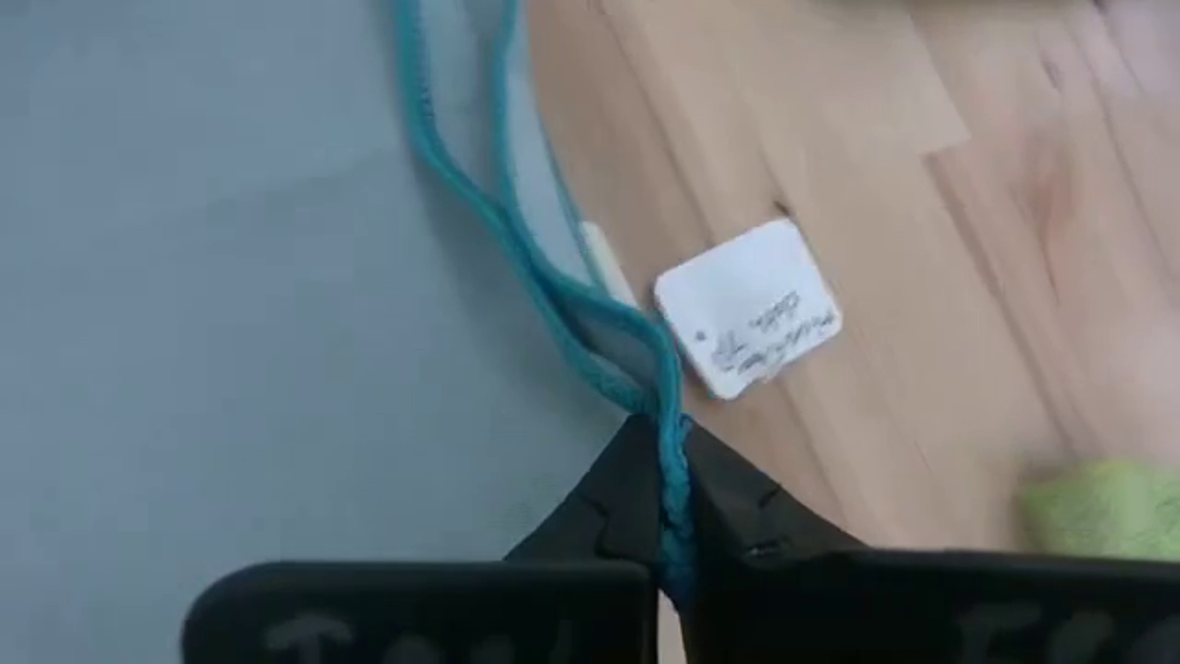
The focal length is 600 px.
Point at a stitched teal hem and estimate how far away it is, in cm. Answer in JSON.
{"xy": [554, 277], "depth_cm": 13.9}
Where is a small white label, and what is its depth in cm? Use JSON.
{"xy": [745, 307], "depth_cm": 15.8}
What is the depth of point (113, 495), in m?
0.119
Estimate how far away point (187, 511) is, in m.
0.122
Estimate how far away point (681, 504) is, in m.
0.082
